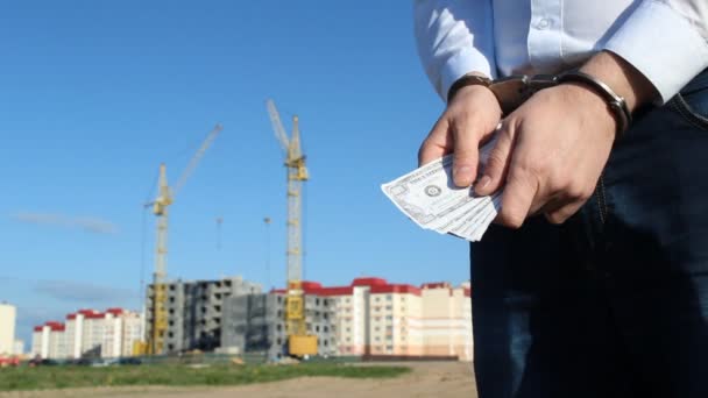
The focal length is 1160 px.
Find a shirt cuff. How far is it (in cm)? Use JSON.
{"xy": [464, 68], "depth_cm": 145.8}
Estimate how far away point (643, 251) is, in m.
1.446
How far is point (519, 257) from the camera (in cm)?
145.5
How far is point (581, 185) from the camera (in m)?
1.442
